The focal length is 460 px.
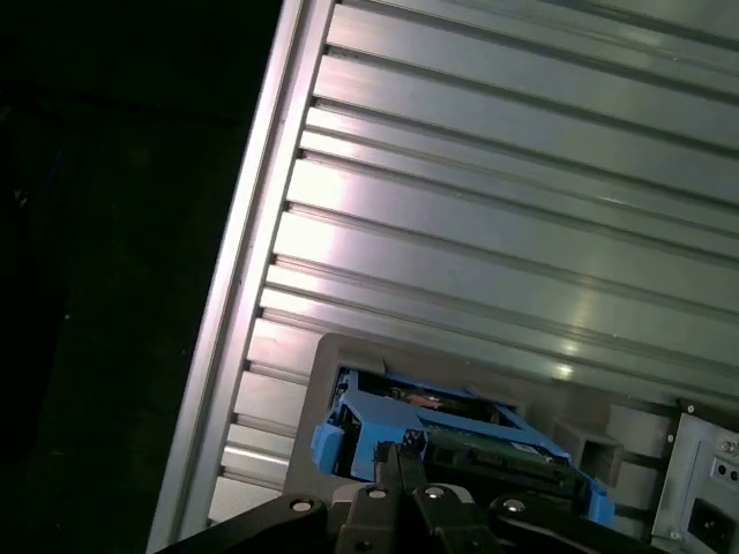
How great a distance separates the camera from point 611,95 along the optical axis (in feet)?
1.10

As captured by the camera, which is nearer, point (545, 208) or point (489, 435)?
point (489, 435)

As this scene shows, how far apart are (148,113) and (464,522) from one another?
1.26m

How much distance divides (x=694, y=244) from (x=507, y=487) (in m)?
0.27

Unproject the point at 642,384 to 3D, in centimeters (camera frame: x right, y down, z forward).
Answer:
(20.3, 7.6, 33.6)

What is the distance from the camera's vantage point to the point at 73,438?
1.10 metres

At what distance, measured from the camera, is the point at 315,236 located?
0.33 m

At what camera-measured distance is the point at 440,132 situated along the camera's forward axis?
334 mm

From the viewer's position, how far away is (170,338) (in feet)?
3.64

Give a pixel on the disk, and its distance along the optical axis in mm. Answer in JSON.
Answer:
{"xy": [462, 429], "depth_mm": 205}

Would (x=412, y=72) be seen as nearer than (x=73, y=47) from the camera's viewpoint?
Yes

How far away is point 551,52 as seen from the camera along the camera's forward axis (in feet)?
1.10

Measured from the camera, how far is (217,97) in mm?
1120

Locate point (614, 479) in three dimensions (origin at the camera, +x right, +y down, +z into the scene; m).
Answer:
(0.157, 0.126, 0.289)

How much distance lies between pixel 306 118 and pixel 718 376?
363mm

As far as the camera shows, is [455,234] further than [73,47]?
No

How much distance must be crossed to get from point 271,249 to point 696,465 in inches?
13.30

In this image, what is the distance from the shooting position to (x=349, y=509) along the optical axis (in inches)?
4.35
